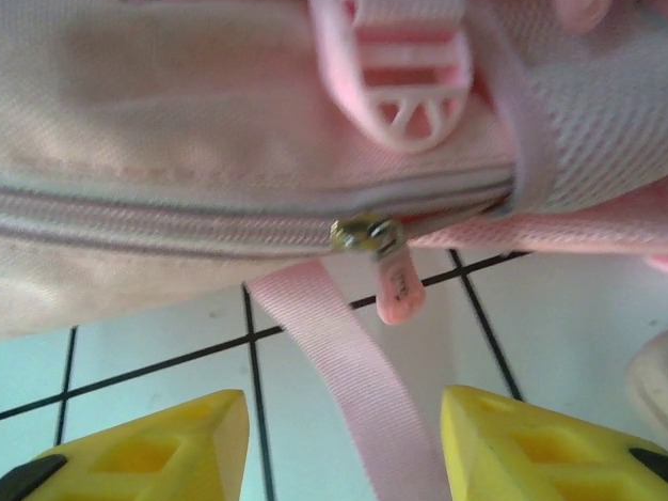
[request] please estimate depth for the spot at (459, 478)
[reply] 8.0 cm
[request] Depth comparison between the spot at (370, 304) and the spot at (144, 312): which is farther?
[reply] The spot at (144, 312)
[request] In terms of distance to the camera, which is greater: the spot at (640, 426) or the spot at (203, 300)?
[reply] The spot at (203, 300)
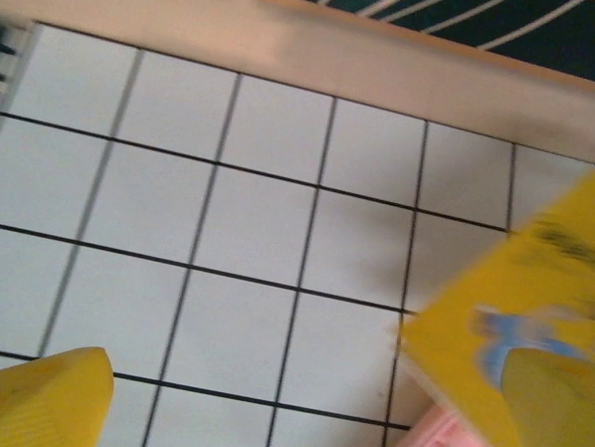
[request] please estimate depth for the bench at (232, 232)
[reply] 36.1 cm
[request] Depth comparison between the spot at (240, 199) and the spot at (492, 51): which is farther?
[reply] The spot at (240, 199)
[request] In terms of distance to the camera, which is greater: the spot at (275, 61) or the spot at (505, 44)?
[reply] The spot at (275, 61)
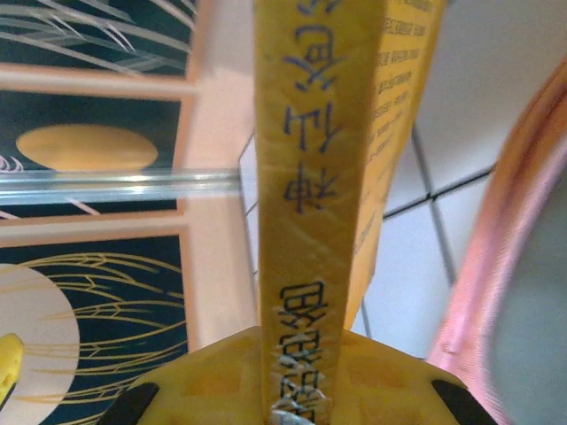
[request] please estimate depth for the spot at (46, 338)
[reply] 52.1 cm
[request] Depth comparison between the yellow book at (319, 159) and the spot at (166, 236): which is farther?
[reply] The spot at (166, 236)
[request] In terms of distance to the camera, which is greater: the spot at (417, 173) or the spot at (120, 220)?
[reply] The spot at (120, 220)
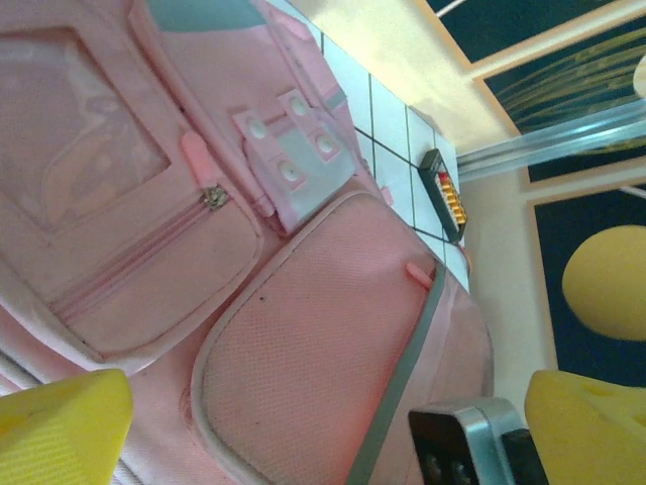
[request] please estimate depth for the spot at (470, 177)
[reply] 79.0 cm
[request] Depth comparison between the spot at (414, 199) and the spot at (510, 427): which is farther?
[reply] The spot at (414, 199)
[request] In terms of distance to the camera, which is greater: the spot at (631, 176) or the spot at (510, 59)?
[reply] The spot at (631, 176)
